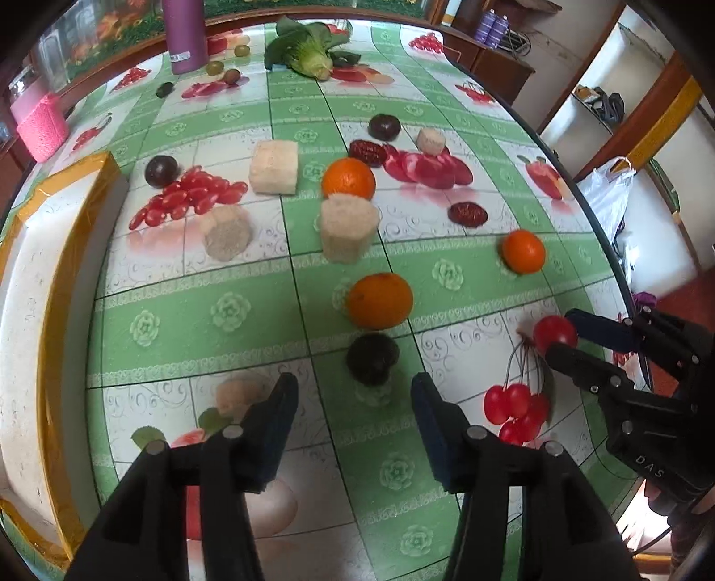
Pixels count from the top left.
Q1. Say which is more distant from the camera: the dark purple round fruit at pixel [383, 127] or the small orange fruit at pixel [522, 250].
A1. the dark purple round fruit

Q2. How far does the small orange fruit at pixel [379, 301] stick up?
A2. 2.5 cm

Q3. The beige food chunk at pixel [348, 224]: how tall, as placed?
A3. 3.2 cm

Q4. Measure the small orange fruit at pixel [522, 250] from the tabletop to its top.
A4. 2.7 cm

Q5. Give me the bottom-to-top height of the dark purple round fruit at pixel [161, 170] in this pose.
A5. 2.1 cm

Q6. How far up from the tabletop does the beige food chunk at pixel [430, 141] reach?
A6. 1.8 cm

